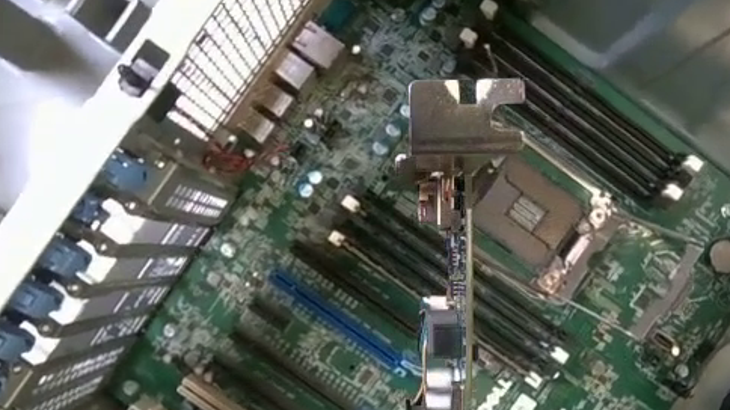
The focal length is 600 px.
[request] How far from the camera would you say the motherboard is?
[reply] The motherboard sits 35.3 cm from the camera.
[request] How far from the camera would you say the square chip near [522, 211] is?
[reply] The square chip near [522, 211] sits 34.9 cm from the camera.
[request] The square chip near [522, 211] width?
[reply] The real-world width of the square chip near [522, 211] is close to 5.3 cm.
